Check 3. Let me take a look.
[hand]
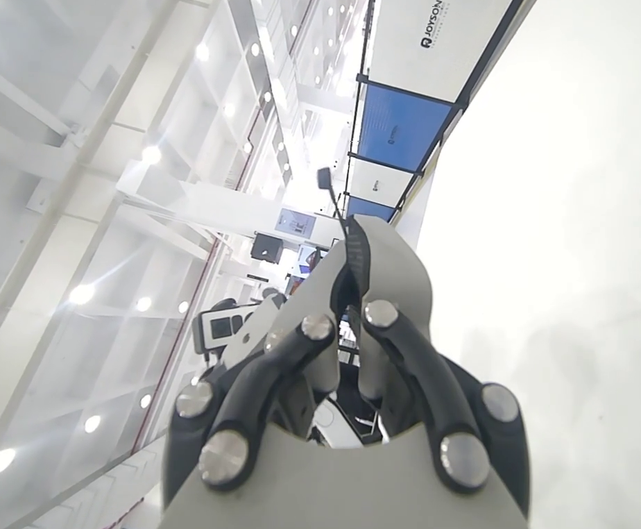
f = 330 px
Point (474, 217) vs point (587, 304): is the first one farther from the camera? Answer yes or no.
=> yes
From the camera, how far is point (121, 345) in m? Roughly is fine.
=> 6.7 m
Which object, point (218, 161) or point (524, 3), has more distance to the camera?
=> point (218, 161)
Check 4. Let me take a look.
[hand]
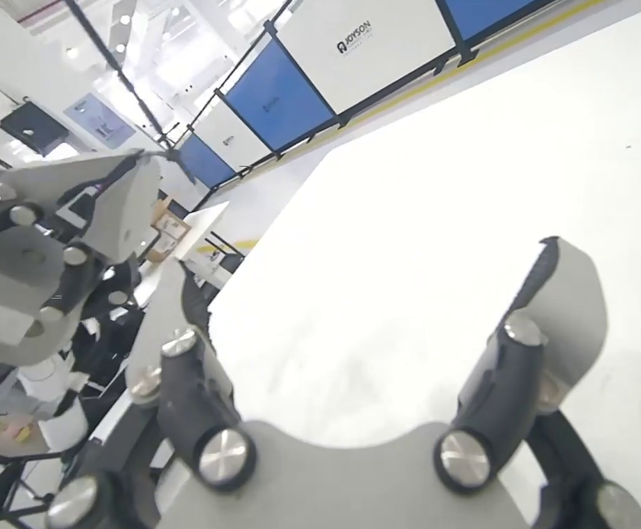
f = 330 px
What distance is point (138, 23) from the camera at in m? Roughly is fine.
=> 5.0 m
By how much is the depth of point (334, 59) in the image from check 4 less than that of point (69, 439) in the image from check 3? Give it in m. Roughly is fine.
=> 3.8 m
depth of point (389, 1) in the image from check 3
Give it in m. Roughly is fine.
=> 2.0 m
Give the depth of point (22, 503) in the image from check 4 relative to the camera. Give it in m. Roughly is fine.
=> 2.1 m
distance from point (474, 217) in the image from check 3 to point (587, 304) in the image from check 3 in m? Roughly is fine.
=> 0.2 m
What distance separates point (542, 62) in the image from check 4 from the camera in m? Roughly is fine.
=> 0.3 m
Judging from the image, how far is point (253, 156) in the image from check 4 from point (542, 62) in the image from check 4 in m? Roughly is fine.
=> 3.8 m
